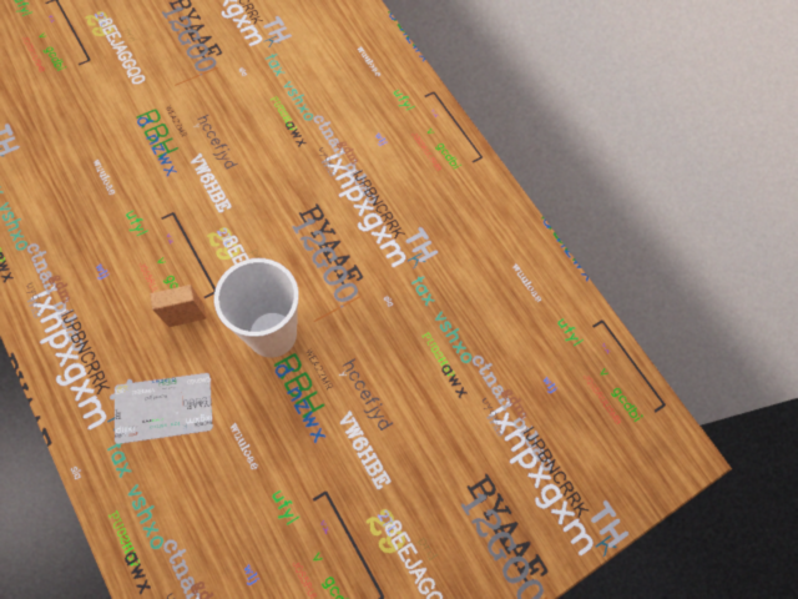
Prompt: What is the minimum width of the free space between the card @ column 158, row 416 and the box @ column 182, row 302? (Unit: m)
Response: approximately 0.05 m

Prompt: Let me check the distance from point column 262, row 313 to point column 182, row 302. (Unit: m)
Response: approximately 0.08 m

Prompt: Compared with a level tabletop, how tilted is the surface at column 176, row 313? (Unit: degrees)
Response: approximately 90 deg

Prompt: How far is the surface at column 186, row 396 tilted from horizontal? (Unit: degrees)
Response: approximately 0 deg

